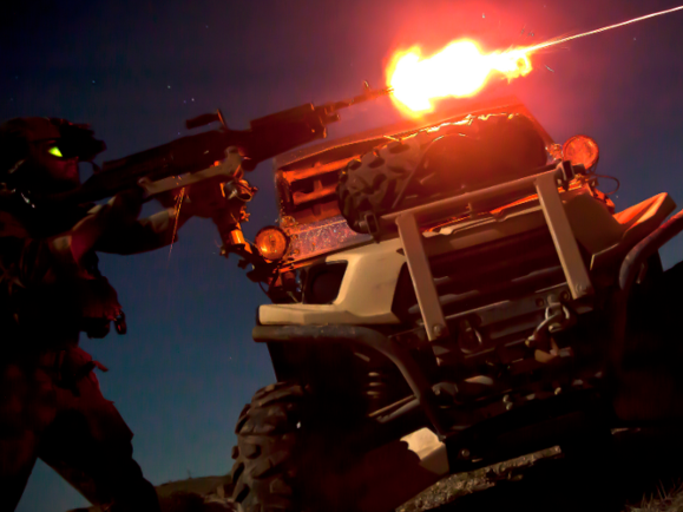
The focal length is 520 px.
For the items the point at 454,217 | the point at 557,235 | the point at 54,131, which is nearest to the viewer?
the point at 557,235

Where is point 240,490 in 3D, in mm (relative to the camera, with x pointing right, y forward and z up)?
(-508, 2567, -1177)

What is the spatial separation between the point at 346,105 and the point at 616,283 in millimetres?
3129

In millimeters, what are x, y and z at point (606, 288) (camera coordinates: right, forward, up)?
(1209, 2342, -148)

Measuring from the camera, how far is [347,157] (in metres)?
4.95

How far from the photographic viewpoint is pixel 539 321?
7.50 ft

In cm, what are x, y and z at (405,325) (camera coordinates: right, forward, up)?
(31, 250, -34)

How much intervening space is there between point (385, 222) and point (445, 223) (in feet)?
1.56

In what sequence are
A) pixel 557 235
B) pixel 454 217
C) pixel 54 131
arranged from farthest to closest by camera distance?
pixel 54 131 → pixel 454 217 → pixel 557 235

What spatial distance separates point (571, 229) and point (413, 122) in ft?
9.02

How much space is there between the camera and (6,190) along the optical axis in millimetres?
3520

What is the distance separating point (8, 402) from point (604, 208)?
11.1 feet

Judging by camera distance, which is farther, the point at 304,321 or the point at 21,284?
the point at 21,284

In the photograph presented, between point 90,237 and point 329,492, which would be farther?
point 90,237

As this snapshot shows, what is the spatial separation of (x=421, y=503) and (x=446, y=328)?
129 inches

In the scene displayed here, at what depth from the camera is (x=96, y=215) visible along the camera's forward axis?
3382mm

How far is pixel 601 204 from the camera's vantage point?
2.58m

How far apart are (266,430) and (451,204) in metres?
1.42

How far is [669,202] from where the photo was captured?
99.2 inches

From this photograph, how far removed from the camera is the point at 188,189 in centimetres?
358

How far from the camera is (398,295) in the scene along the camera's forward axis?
2.58 meters

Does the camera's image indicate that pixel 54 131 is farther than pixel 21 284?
Yes

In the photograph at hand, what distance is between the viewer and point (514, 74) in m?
6.01
